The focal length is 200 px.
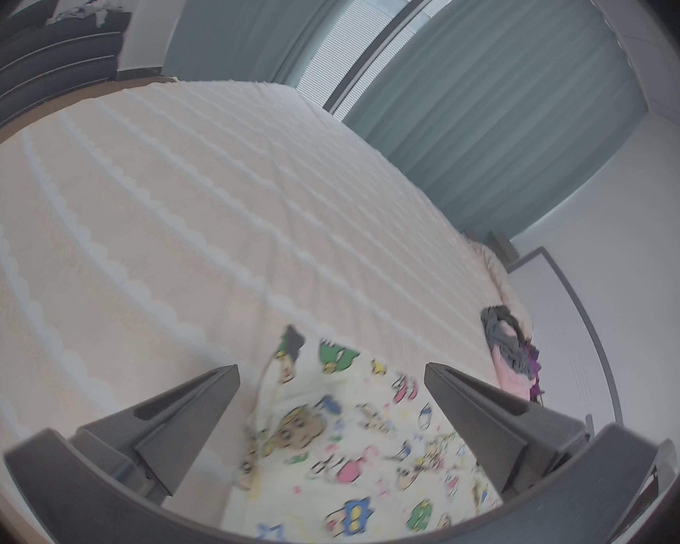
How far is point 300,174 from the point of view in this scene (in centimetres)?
37.7

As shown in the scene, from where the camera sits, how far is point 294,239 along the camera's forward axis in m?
0.269

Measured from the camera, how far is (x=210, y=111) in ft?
1.025

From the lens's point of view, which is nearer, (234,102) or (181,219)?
(181,219)

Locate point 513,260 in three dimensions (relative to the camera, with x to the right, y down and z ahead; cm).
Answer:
(144.6, -9.1, 139.7)

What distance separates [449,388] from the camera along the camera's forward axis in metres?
0.072

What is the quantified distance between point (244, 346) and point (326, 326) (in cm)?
9.5

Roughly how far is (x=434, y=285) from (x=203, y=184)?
1.716 feet

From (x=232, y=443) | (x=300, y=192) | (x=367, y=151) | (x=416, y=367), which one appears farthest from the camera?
(x=367, y=151)

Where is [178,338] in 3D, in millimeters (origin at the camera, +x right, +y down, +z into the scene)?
(-125, 52, 127)

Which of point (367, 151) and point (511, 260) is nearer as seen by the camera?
point (367, 151)

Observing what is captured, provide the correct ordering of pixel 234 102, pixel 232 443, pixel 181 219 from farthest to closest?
pixel 234 102 > pixel 181 219 > pixel 232 443

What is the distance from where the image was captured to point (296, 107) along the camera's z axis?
671mm

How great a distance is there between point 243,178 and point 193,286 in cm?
19.2

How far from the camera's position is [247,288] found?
0.622ft

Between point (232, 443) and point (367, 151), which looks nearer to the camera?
point (232, 443)

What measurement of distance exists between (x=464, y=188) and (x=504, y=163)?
1.270ft

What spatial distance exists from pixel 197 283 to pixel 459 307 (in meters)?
0.604

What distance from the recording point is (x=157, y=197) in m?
0.166

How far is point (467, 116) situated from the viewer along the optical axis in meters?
1.043

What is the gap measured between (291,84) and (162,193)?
157.3 centimetres

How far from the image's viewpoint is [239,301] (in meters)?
0.178

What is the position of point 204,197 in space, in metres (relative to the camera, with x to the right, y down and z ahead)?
(-0.164, -0.090, 0.208)
